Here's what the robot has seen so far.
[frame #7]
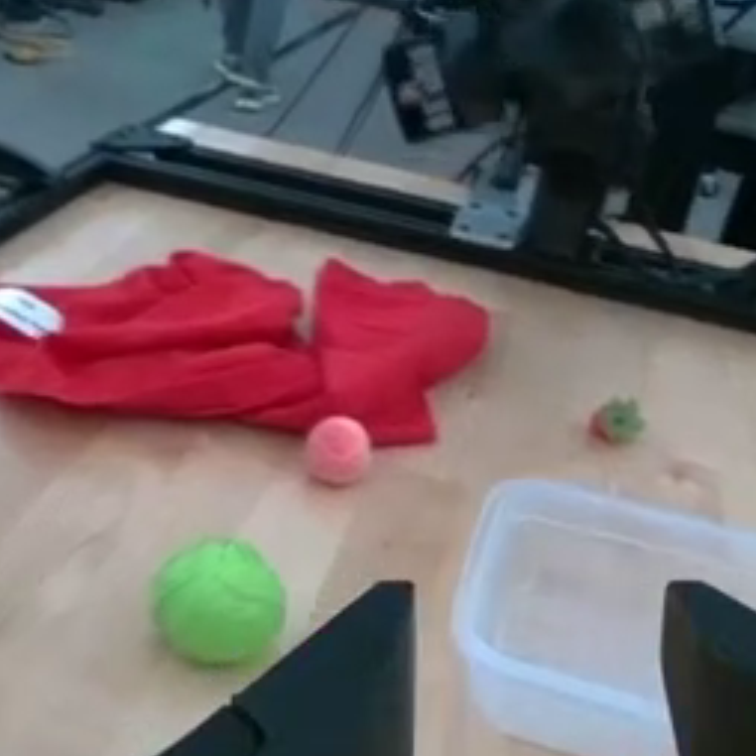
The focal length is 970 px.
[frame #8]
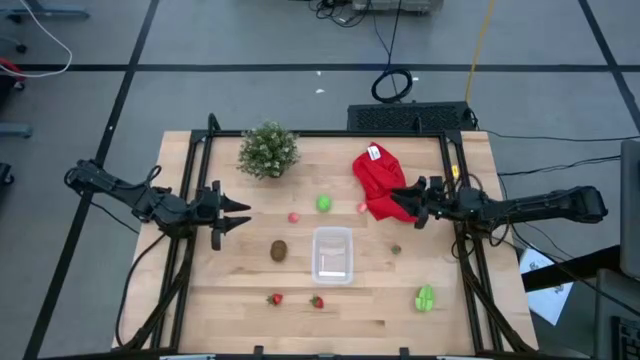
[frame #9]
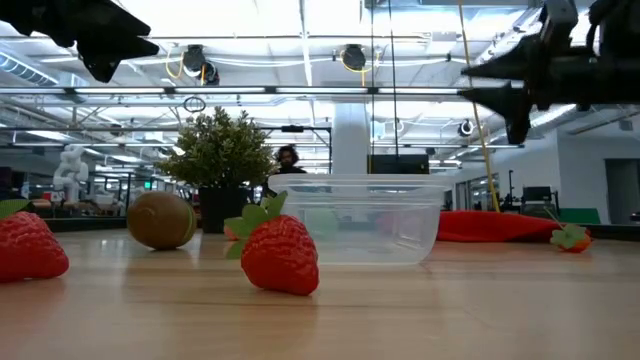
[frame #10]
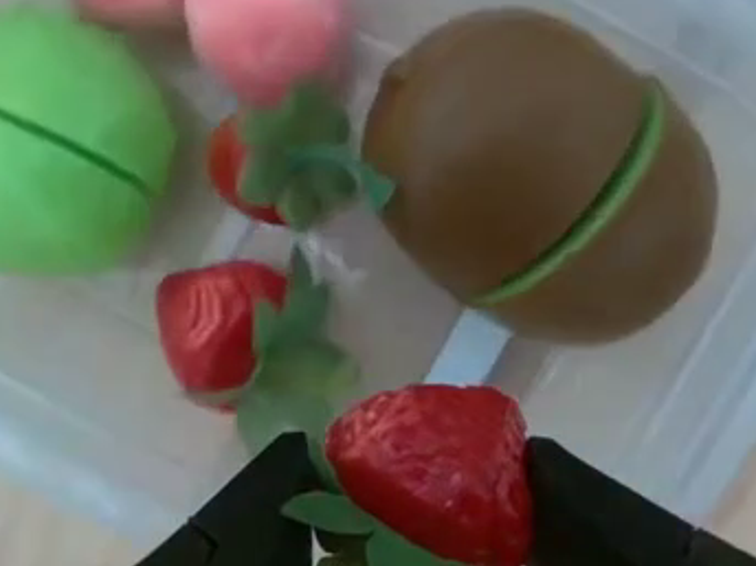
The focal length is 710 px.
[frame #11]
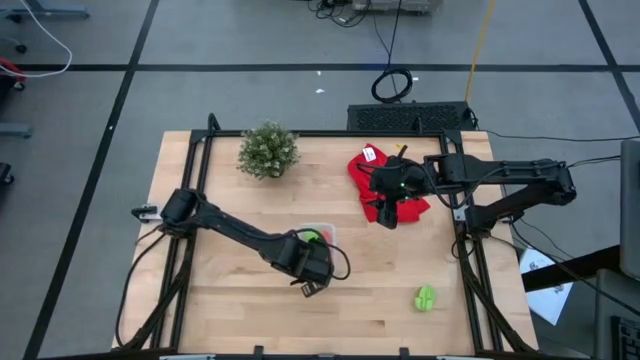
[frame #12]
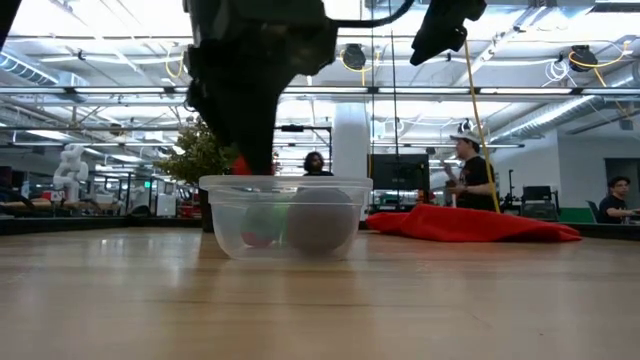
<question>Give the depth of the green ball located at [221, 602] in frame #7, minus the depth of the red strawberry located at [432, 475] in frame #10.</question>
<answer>280 mm.</answer>
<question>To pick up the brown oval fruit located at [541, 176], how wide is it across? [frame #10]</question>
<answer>62 mm.</answer>
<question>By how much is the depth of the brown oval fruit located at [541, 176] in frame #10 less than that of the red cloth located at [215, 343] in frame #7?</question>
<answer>435 mm.</answer>
